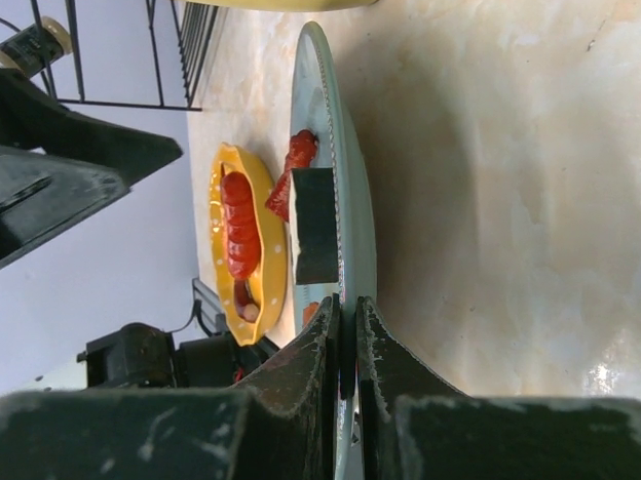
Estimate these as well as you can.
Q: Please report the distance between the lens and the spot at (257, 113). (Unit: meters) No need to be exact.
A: about 0.41 meters
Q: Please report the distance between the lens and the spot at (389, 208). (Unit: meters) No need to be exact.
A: about 0.23 meters
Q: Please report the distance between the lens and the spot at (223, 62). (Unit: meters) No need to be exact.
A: about 0.50 meters
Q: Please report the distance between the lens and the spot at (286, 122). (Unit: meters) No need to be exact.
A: about 0.35 meters
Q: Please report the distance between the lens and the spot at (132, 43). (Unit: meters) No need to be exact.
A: about 0.73 meters
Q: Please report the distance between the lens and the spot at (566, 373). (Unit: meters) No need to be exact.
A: about 0.14 meters
